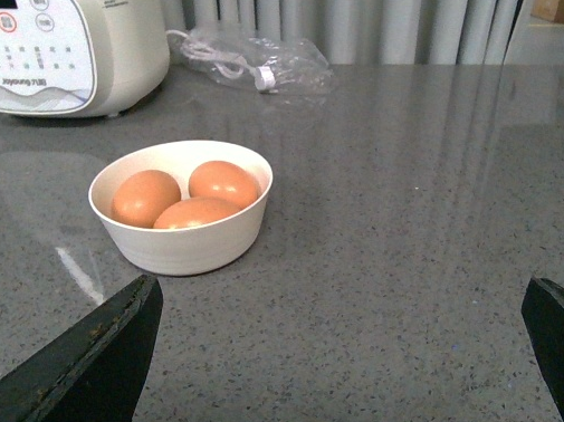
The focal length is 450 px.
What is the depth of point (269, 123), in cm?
50.2
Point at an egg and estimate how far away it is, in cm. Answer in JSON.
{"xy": [150, 190], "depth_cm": 29.0}
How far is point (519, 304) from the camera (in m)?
0.261
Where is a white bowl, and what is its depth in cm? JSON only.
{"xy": [194, 250], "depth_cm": 25.7}
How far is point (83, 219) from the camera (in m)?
0.335
